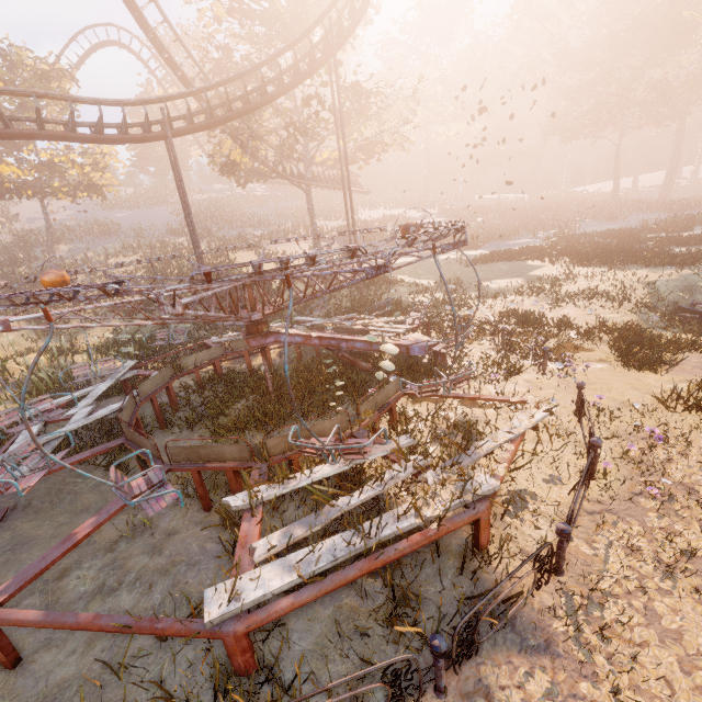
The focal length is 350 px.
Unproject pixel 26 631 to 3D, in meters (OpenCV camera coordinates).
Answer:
(-4.30, 3.72, 4.66)

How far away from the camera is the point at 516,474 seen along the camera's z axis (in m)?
5.91

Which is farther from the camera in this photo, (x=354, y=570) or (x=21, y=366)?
(x=21, y=366)

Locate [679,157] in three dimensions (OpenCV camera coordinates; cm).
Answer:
(4630, -2729, 4947)

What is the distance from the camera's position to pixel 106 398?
11.5m

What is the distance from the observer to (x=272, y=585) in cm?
378

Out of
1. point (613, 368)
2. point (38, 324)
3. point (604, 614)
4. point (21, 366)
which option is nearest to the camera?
point (604, 614)

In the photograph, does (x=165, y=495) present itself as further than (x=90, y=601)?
No

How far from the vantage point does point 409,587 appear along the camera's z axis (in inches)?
173

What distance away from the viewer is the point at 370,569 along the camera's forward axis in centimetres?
395

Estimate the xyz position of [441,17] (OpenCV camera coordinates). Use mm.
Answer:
(11610, -42850, 45031)

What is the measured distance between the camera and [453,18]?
1838 inches

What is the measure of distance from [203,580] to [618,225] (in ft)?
155

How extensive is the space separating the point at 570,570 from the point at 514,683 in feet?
5.05

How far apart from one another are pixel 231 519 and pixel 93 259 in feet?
127

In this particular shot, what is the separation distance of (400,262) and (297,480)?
2525 cm

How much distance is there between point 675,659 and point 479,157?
68.8 metres

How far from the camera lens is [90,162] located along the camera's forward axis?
30625mm

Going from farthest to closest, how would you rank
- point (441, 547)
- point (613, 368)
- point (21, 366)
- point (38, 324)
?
point (38, 324)
point (21, 366)
point (613, 368)
point (441, 547)

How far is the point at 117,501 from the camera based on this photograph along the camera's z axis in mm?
5504

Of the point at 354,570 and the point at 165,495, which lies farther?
the point at 165,495

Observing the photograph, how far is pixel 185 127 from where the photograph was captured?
49.2 feet

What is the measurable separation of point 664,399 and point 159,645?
945cm
